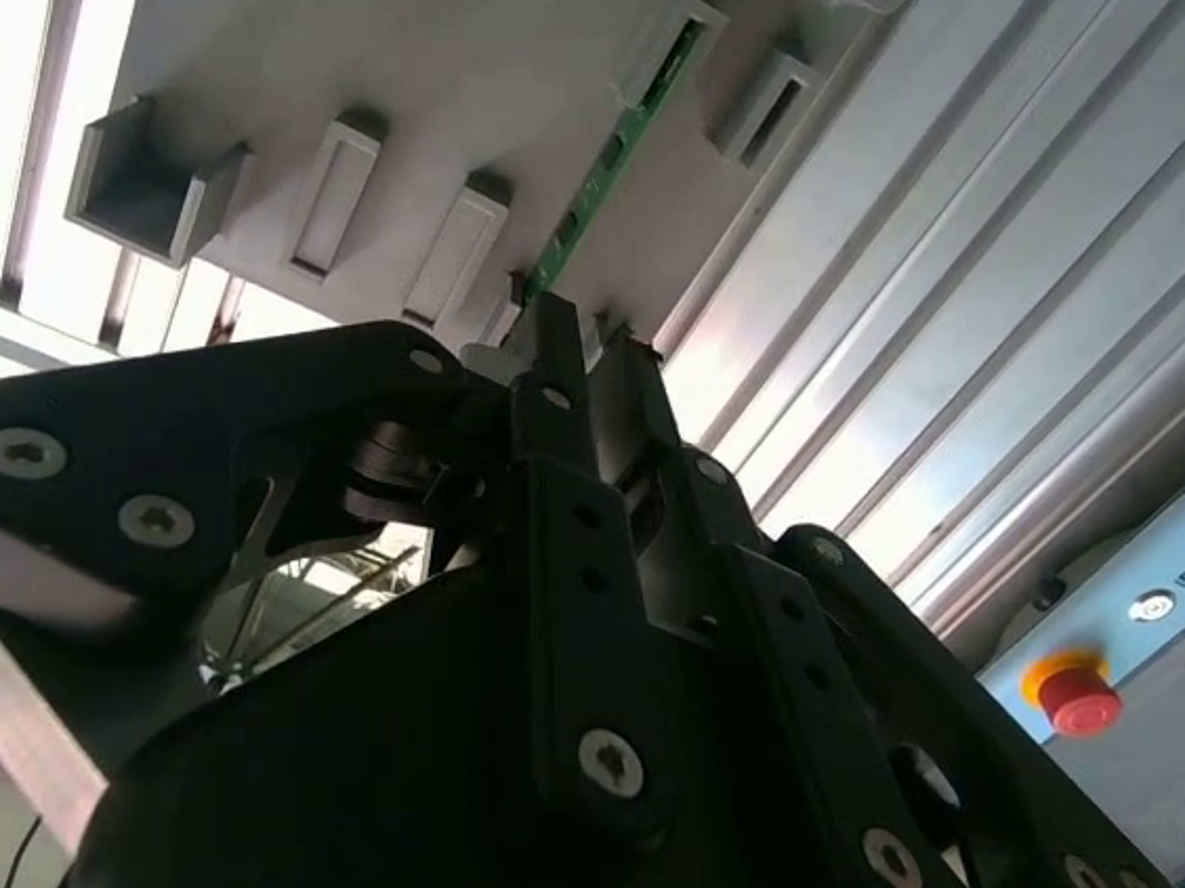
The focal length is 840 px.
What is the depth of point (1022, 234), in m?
0.299
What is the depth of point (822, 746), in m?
0.076
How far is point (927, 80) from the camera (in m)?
0.273
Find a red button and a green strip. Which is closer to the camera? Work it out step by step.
Red button: pixel (1080, 704), depth ≈ 34.3 cm
Green strip: pixel (608, 166), depth ≈ 27.2 cm
Comparison: 27.2 < 34.3
Closer to the camera: green strip
